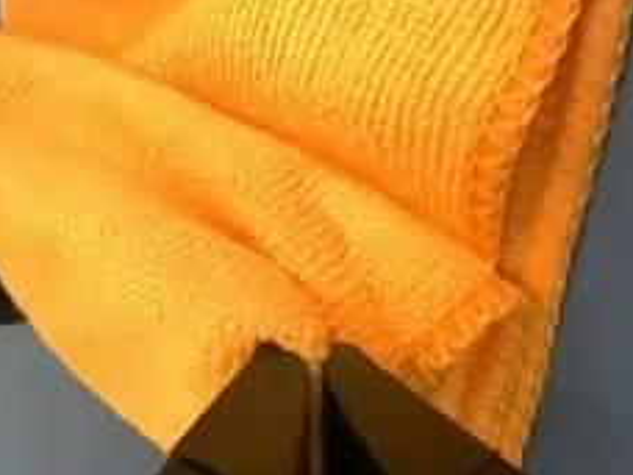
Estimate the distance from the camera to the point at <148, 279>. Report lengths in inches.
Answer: 4.7
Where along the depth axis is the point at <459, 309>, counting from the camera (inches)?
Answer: 4.4
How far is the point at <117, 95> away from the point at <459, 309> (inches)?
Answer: 2.5
